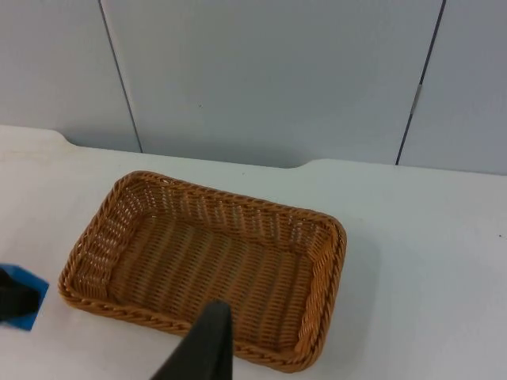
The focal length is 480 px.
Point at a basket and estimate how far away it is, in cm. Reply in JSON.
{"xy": [112, 238], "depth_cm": 60.3}
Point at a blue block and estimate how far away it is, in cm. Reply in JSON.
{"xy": [36, 286], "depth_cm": 46.8}
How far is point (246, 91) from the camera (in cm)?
66.3
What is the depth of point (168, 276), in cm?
59.0
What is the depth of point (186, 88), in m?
0.678
